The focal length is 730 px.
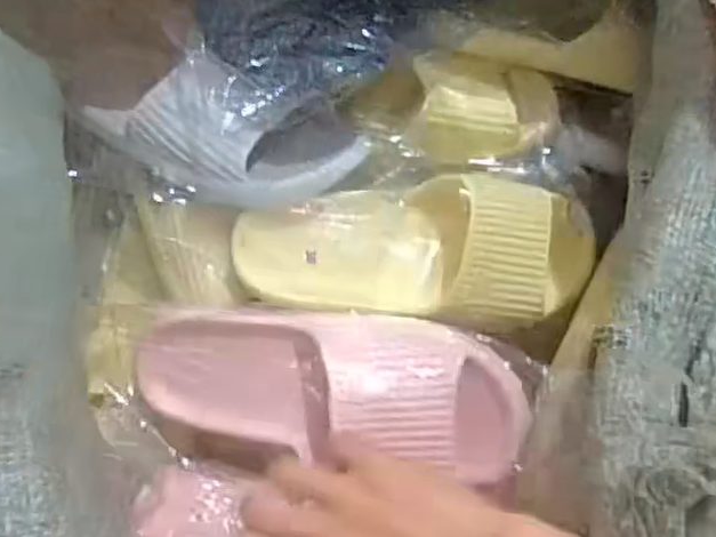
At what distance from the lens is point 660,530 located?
0.310m

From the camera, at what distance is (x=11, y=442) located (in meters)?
0.343

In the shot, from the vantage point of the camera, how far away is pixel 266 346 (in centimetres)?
49.3

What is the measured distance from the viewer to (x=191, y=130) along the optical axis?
0.493 meters

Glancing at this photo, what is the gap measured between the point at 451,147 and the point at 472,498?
0.836 feet

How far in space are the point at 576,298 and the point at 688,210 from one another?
15.2 cm

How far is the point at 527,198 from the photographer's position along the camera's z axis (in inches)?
20.24

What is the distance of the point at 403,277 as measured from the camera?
1.630ft

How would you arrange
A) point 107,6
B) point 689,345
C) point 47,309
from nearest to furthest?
point 689,345, point 47,309, point 107,6

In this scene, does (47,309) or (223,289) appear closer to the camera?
(47,309)

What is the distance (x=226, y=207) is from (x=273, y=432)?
15.4 cm

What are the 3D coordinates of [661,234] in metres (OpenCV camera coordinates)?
(0.152, -0.017, 0.367)

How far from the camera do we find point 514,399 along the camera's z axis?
46.4cm

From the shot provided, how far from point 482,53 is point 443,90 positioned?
0.250 feet

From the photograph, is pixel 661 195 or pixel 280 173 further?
pixel 280 173

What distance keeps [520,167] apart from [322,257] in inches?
6.06

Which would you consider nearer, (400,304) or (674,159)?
(674,159)

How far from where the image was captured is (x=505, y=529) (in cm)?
28.7

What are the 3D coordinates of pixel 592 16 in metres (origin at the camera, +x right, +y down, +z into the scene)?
(0.175, -0.188, 0.548)

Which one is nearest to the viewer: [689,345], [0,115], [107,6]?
[689,345]

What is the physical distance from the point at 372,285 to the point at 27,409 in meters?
0.229

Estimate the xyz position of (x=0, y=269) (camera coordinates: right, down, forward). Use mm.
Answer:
(-190, 0, 390)

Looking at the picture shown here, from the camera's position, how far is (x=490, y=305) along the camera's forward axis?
0.497 meters
